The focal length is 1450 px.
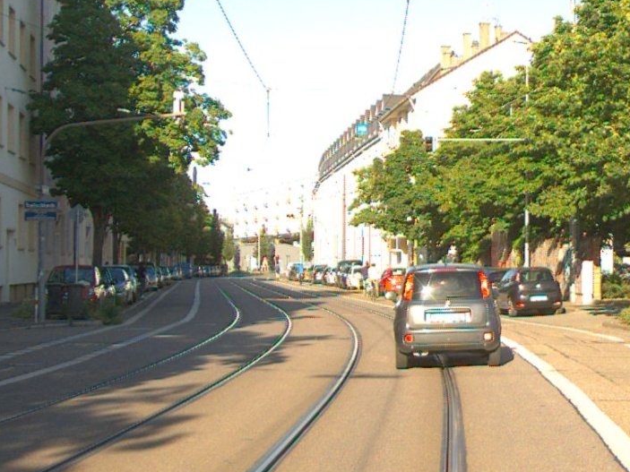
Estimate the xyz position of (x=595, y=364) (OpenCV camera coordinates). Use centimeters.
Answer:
(418, 183, 2127)

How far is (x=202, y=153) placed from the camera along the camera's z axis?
55057 mm

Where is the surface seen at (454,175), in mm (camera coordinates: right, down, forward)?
(7311, -3045, 75383)

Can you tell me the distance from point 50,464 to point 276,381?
8065mm

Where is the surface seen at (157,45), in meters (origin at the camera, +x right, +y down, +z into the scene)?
(-5.69, -6.64, 53.97)

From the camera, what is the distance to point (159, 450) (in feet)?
40.8

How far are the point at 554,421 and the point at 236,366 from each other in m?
9.07

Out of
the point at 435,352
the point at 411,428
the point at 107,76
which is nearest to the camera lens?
the point at 411,428

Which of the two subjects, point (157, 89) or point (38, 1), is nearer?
point (157, 89)

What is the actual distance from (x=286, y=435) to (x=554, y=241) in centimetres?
4312

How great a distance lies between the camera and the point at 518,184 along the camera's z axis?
53.7 meters

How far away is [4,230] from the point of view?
49.6m

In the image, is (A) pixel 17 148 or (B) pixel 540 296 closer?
(B) pixel 540 296

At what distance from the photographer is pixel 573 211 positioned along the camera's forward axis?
5076cm

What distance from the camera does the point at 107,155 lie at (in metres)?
53.5

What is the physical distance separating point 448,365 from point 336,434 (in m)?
9.28

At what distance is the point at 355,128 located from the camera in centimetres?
4753

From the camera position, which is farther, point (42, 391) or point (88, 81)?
point (88, 81)

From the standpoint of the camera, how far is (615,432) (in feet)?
41.9

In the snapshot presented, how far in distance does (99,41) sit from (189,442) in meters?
42.3

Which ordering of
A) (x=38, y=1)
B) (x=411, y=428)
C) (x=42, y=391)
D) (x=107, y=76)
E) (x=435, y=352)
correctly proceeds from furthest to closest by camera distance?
(x=38, y=1)
(x=107, y=76)
(x=435, y=352)
(x=42, y=391)
(x=411, y=428)

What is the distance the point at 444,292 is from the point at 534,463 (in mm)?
9844

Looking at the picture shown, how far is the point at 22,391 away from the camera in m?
18.7
